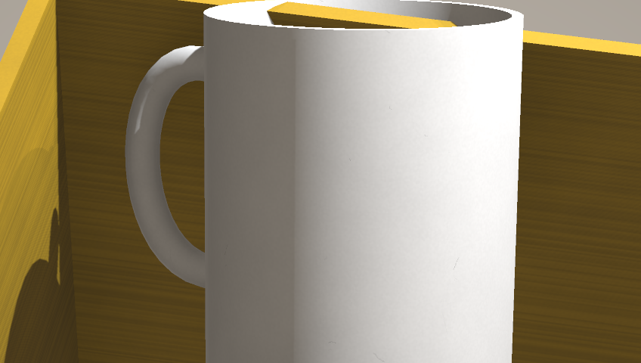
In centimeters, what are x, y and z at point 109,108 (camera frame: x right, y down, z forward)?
(-6.3, -2.2, 48.1)

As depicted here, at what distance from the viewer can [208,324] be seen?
0.428 m

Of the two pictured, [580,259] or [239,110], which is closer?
[239,110]

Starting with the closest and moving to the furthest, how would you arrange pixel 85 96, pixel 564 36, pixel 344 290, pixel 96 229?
pixel 344 290
pixel 564 36
pixel 85 96
pixel 96 229

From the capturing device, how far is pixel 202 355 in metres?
0.548

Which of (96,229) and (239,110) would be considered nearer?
(239,110)

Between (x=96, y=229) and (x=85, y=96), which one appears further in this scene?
(x=96, y=229)

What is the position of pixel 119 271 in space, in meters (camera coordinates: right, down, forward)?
(-0.066, 0.030, 0.526)

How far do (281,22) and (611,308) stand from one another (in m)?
0.146

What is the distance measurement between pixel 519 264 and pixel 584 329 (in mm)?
35

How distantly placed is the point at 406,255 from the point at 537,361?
152mm

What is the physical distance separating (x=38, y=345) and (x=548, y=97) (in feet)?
0.562

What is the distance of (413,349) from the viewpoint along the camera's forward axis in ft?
1.308

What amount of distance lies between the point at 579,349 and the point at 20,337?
0.181m

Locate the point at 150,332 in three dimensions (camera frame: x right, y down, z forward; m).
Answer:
(-0.058, 0.051, 0.544)

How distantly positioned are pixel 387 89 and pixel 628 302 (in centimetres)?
15.9

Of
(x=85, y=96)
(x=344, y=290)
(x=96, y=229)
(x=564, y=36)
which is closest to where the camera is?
(x=344, y=290)

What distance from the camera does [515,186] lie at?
1.376 ft

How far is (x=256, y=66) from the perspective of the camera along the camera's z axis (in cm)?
39.2

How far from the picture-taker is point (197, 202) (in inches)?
19.75

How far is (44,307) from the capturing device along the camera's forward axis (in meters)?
0.492

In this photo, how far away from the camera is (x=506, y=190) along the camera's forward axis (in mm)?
411

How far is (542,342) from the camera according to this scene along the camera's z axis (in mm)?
524
